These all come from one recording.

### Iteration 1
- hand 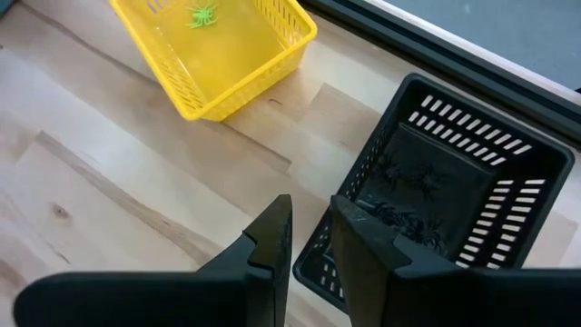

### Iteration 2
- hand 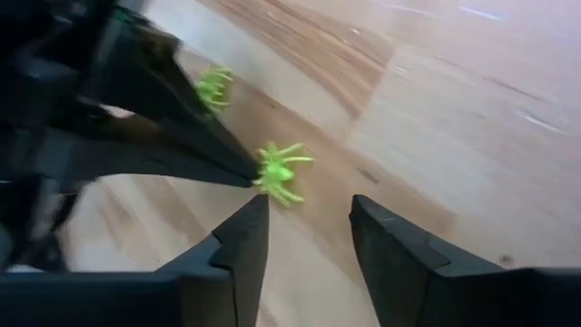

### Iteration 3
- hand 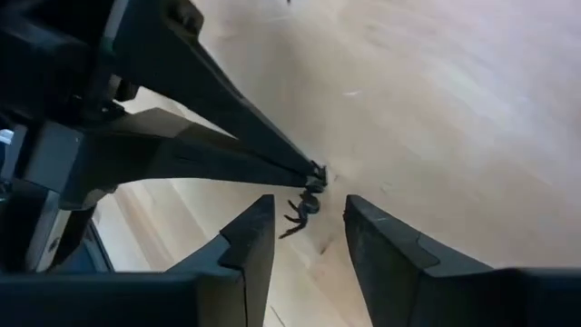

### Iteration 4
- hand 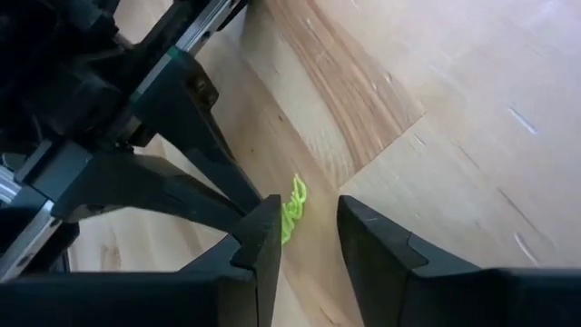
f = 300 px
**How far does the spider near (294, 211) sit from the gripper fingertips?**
~1.9cm.

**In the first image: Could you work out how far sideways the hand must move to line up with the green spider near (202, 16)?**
9.3cm to the left.

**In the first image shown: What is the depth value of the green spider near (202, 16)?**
~27.7cm.

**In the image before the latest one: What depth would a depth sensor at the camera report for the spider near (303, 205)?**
~12.8cm.

